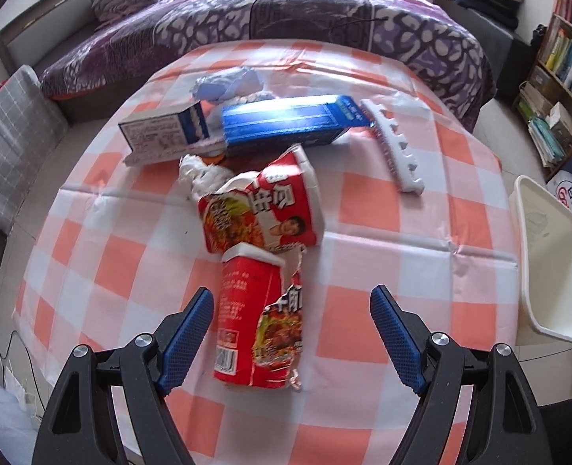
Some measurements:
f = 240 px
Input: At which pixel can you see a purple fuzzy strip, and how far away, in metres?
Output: Not in view
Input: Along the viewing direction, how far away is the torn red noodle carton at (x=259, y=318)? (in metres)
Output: Approximately 0.136 m
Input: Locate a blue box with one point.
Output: (x=288, y=124)
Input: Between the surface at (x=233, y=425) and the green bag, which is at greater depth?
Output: Not in frame
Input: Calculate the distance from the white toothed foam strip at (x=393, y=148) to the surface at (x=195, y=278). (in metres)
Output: Approximately 0.223 m
